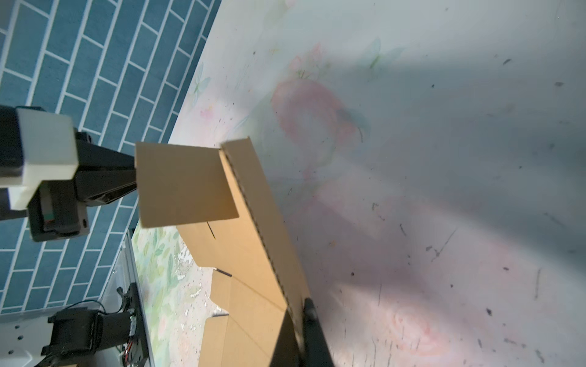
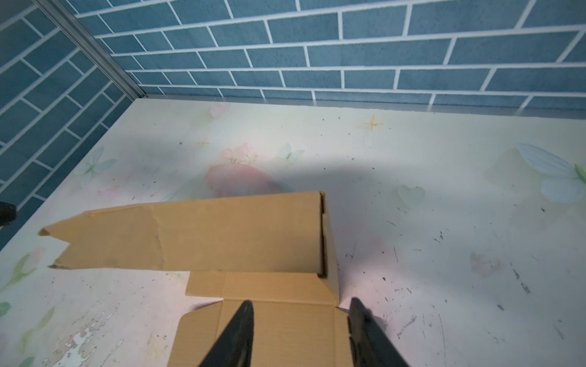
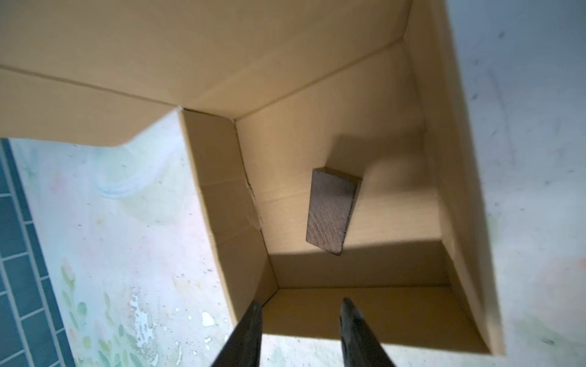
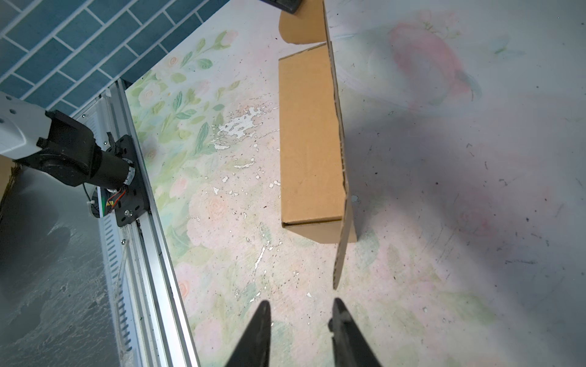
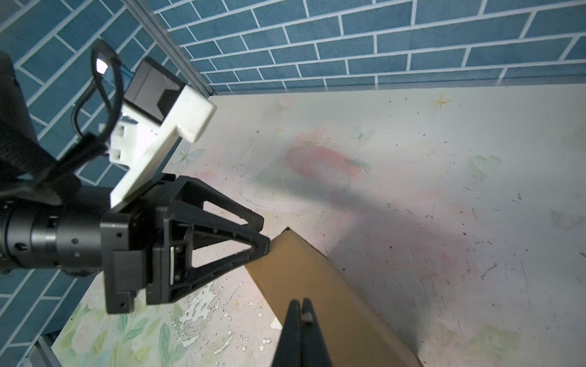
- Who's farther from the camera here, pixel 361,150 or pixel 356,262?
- Pixel 361,150.
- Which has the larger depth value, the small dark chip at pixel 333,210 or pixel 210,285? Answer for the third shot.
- Pixel 210,285.
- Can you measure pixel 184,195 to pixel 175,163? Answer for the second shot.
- Around 0.089 m.
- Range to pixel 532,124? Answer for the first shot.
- Around 0.139 m.
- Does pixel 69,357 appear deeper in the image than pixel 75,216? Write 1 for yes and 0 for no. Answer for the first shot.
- 1
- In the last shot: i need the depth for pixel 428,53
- Around 0.392 m.
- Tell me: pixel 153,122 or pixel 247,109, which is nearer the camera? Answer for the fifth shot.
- Pixel 153,122.
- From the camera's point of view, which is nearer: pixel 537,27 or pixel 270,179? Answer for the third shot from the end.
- Pixel 537,27.
